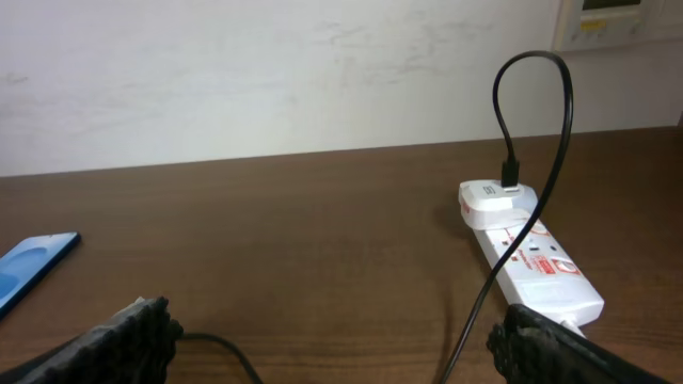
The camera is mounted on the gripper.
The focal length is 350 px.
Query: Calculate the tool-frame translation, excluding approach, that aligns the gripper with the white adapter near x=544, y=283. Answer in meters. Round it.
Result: 0.17 m right; 0.11 m down
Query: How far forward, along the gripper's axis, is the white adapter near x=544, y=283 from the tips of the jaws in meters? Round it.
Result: 0.15 m
